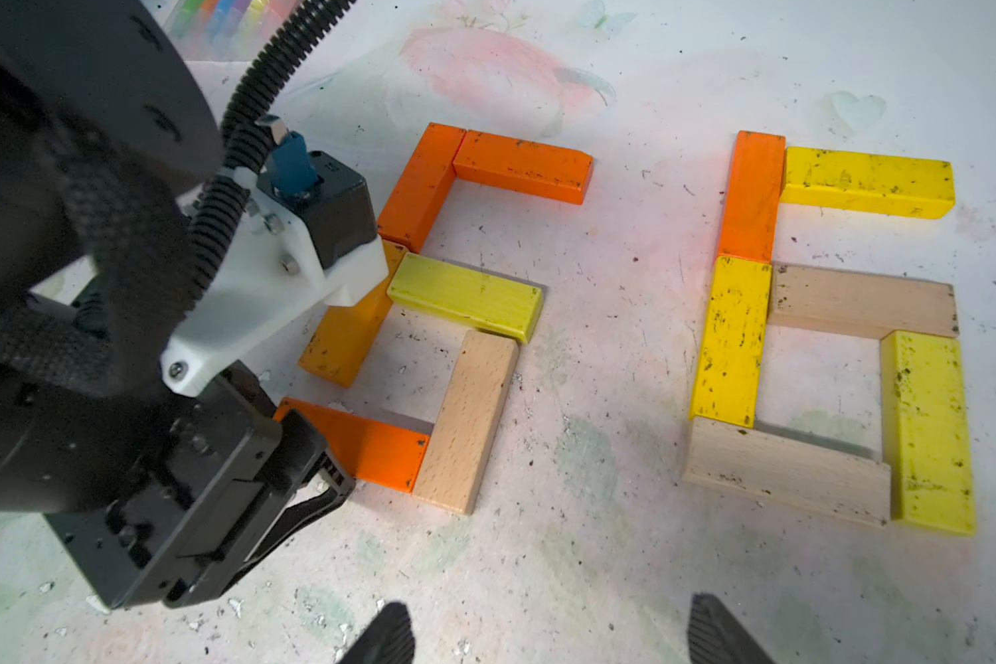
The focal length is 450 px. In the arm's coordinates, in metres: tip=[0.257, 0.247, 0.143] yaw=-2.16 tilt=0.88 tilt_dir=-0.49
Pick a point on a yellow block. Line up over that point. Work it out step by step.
Yellow block: at (925, 408)
Where the gripper would land: (572, 591)
Offset right in the picture ~ 0.172 m
Offset up in the picture ~ 0.077 m
Picture right, in the arm's axes = (cos(yaw), sin(yaw)) = (cos(-2.16), sin(-2.16)) = (-0.556, -0.831)
Picture up, in the arm's axes = (-sin(yaw), cos(yaw)) = (0.831, -0.556)
Move = offset right * picture right + offset up * picture up = 0.172 * (-0.556, -0.831) + 0.077 * (0.831, -0.556) = (-0.032, -0.186) m
Target = tip + move = (0.257, 0.247) + (-0.032, -0.186) = (0.225, 0.061) m
Distance to move = sqrt((-0.032)**2 + (-0.186)**2) = 0.189 m
Lined up before the move (within 0.02 m)? 0.189 >= 0.02, so no
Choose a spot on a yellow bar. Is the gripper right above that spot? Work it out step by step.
Yellow bar: at (726, 386)
Where the gripper would land: (572, 591)
Offset right in the picture ~ 0.081 m
Offset up in the picture ~ 0.090 m
Picture right, in the arm's axes = (cos(yaw), sin(yaw)) = (cos(-2.16), sin(-2.16)) = (-0.556, -0.831)
Picture up, in the arm's axes = (-sin(yaw), cos(yaw)) = (0.831, -0.556)
Move = offset right * picture right + offset up * picture up = 0.081 * (-0.556, -0.831) + 0.090 * (0.831, -0.556) = (0.030, -0.117) m
Target = tip + move = (0.257, 0.247) + (0.030, -0.117) = (0.287, 0.130) m
Distance to move = sqrt(0.030**2 + (-0.117)**2) = 0.121 m
Lined up (within 0.02 m)? 0.121 >= 0.02, so no
